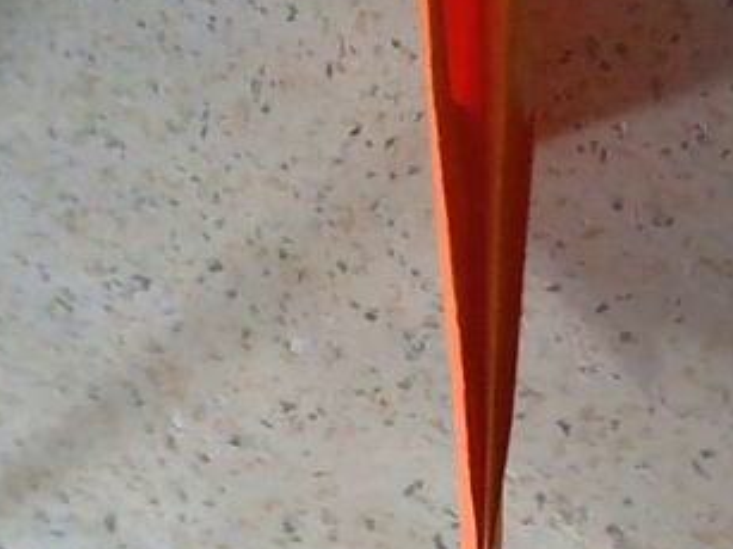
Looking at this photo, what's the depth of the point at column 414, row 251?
7.4 inches
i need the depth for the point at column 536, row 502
6.7 inches
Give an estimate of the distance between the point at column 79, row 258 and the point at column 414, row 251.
4.1 inches
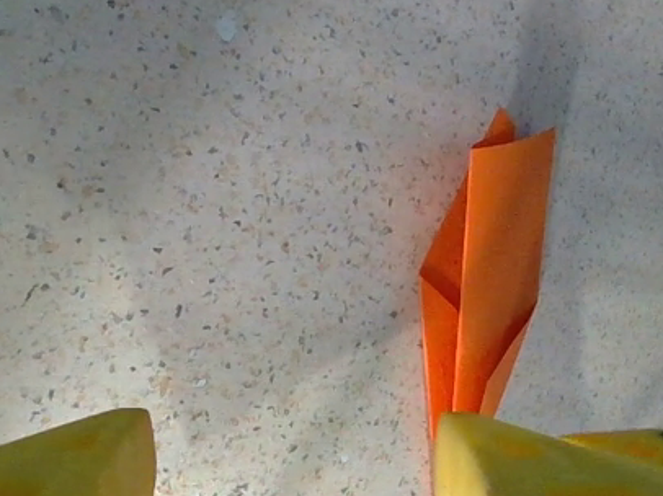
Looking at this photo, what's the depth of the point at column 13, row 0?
6.3 inches
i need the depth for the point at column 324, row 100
9.4 inches
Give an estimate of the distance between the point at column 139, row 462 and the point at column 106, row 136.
4.8 inches
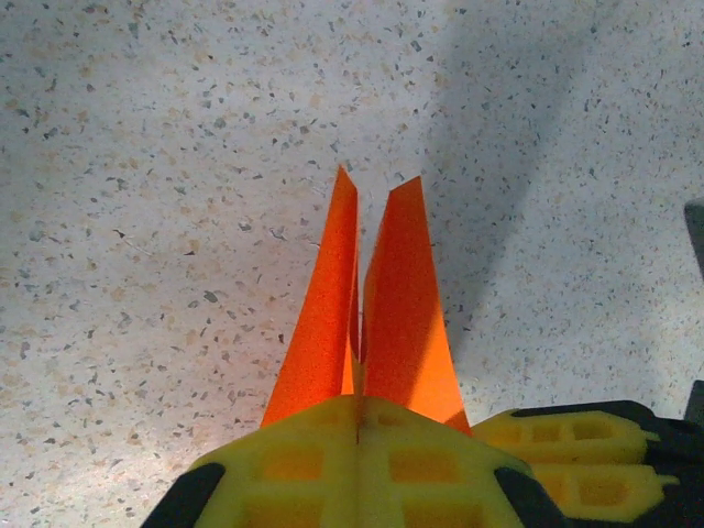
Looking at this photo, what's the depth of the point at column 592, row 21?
8.1 inches
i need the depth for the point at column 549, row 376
8.4 inches
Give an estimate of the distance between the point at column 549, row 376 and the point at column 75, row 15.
9.4 inches
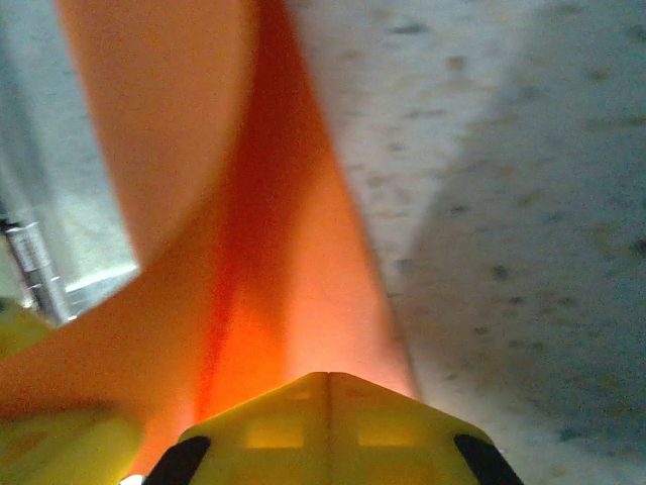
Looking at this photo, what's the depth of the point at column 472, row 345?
2.7 inches
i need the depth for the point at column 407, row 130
2.4 inches
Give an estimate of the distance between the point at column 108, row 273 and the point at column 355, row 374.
7.5 inches
